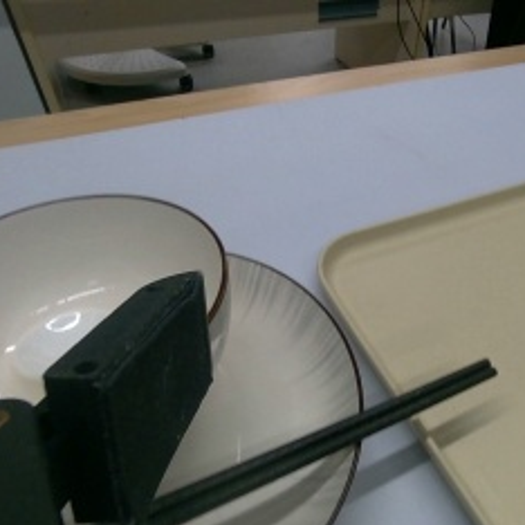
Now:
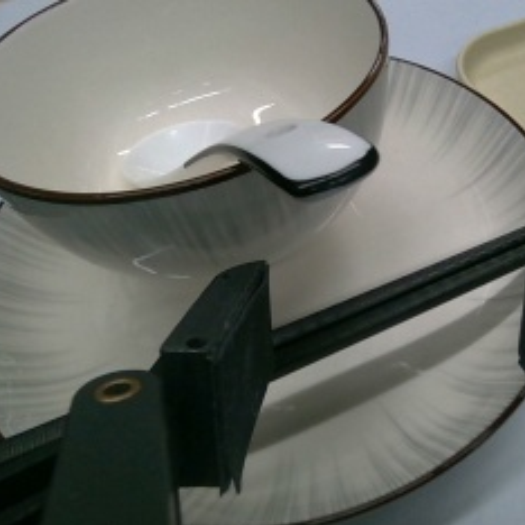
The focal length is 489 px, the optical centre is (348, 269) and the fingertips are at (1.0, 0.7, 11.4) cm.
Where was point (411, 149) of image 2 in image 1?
[269, 336]
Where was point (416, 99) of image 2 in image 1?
[275, 296]
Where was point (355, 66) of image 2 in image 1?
[205, 274]
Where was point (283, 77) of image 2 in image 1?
[148, 276]
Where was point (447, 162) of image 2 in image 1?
[296, 349]
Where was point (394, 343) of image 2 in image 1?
[225, 516]
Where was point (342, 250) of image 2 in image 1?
[198, 428]
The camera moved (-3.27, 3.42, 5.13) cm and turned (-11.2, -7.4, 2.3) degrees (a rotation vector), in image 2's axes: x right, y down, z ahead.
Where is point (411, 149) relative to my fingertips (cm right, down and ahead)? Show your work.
In image 1: (269, 336)
Lens distortion: small
With the camera's turn undone = (269, 336) rotated by (11.2, 7.4, -2.3) degrees = (334, 241)
Shift in y = 241 − 149 = 92 px
Pixels from centre = 241 − 269 = -28 px
Depth = (focal length × move down − pixels from centre × move ahead) / shift = (489 × 3.42 − (-28) × 5.13) / 92 = (1672.38 − (-143.64)) / 92 = 1816.02 / 92 = 19.7 cm
Right of the camera = (x − centre x) × depth / focal length = (411 − 348) × 19.7 / 489 = 2.5 cm
Down from the camera = (y − centre y) × depth / focal length = (149 − 269) × 19.7 / 489 = -4.8 cm
From the fingertips = (right, down, depth) − fingertips = (2.5, -4.8, 19.7) − (1.0, 0.7, 11.4) = (1.5, -5.5, 8.3) cm
Between the fingers? no
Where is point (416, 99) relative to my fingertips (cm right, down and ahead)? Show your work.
In image 1: (275, 296)
Lens distortion: small
With the camera's turn undone = (275, 296) rotated by (11.2, 7.4, -2.3) degrees = (338, 202)
Shift in y = 202 − 99 = 103 px
Pixels from centre = 202 − 269 = -67 px
Depth = (focal length × move down − pixels from centre × move ahead) / shift = (489 × 3.42 − (-67) × 5.13) / 103 = (1672.38 − (-343.71)) / 103 = 2016.09 / 103 = 19.6 cm
Right of the camera = (x − centre x) × depth / focal length = (416 − 348) × 19.6 / 489 = 2.7 cm
Down from the camera = (y − centre y) × depth / focal length = (99 − 269) × 19.6 / 489 = -6.8 cm
From the fingertips = (right, down, depth) − fingertips = (2.7, -6.8, 19.6) − (1.0, 0.7, 11.4) = (1.7, -7.5, 8.2) cm
Between the fingers? no
